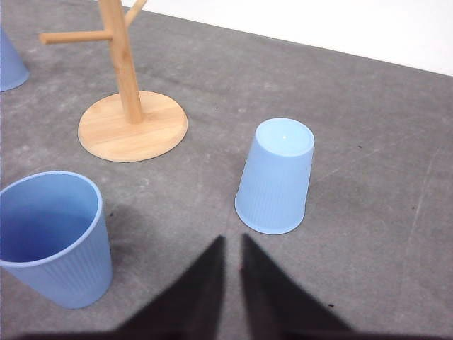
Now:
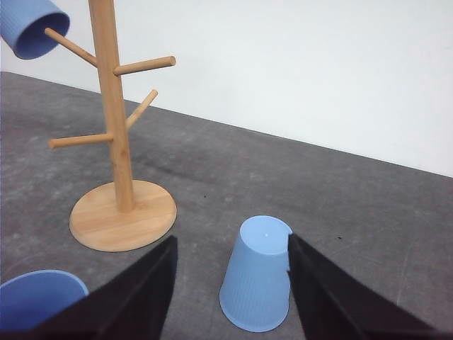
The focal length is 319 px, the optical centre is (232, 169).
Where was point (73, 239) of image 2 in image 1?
[83, 150]
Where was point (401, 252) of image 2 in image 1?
[425, 160]
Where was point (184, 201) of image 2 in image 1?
[195, 113]
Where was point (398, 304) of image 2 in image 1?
[418, 209]
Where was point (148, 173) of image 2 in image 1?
[155, 84]
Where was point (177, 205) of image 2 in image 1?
[187, 116]
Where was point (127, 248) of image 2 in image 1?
[140, 159]
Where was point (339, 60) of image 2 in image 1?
out of view
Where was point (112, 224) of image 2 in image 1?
[122, 135]
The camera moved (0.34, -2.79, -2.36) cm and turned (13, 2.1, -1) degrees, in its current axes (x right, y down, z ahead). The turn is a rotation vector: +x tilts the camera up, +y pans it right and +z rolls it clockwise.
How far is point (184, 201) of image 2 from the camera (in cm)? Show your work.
Same point in image 1: (195, 113)
Lens distortion: small
With the camera's turn undone = (195, 113) rotated by (-13, -2.1, 1) degrees = (184, 185)
Shift in y = 185 - 201 = -16 px
Pixels from centre = 185 - 169 = 16 px
Depth = (focal length · move down - pixels from centre · move ahead) / shift = (319 · (-2.79) - 16 · (-2.36)) / (-16) = (-890.01 - (-37.76)) / (-16) = -852.25 / (-16) = 53.3 cm
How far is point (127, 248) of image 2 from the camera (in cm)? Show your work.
Same point in image 1: (140, 159)
Lens distortion: small
With the camera's turn undone = (140, 159) rotated by (-13, -2.1, 1) degrees = (125, 231)
Shift in y = 231 - 248 = -17 px
Pixels from centre = 231 - 169 = 62 px
Depth = (focal length · move down - pixels from centre · move ahead) / shift = (319 · (-2.79) - 62 · (-2.36)) / (-17) = (-890.01 - (-146.32)) / (-17) = -743.69 / (-17) = 43.7 cm
